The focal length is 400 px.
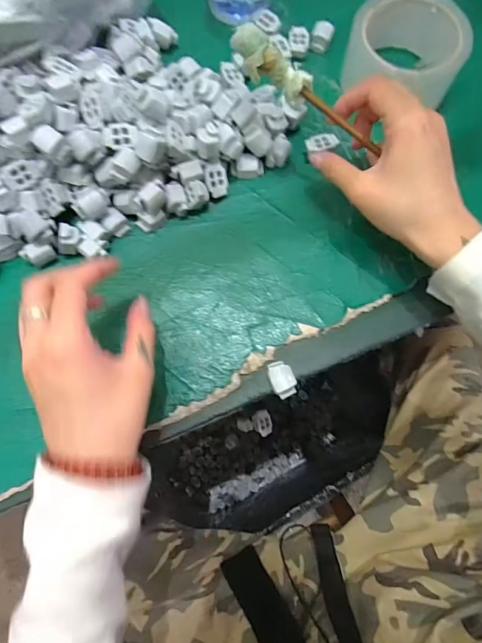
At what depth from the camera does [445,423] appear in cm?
49.9

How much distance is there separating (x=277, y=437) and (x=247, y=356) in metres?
0.789

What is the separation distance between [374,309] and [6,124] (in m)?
0.312

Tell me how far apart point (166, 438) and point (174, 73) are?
31.0 centimetres

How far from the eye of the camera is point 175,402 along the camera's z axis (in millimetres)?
299

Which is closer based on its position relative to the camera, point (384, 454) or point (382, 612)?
point (382, 612)

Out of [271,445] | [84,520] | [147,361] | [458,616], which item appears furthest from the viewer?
[271,445]

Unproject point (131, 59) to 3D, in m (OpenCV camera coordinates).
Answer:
(-0.095, -0.228, 0.345)

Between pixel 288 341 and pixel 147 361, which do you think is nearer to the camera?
pixel 147 361

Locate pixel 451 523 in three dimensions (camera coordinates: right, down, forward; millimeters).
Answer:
(229, 219, 431)

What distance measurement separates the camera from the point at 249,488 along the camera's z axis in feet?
3.251

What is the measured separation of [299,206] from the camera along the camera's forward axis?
0.338 m

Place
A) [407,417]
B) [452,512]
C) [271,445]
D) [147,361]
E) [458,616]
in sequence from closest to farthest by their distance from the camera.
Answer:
[147,361] → [458,616] → [452,512] → [407,417] → [271,445]

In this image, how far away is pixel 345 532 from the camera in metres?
0.472

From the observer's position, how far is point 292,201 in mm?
339

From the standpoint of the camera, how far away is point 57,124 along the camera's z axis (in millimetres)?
298

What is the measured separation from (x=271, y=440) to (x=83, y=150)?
0.882 metres

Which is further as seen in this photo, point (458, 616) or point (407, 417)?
point (407, 417)

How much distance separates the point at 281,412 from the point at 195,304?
0.790 meters

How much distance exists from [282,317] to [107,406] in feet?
0.500

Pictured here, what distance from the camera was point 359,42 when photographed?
332mm

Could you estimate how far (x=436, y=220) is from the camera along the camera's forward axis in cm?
25.5

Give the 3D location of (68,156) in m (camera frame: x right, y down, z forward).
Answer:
(-0.131, -0.125, 0.300)
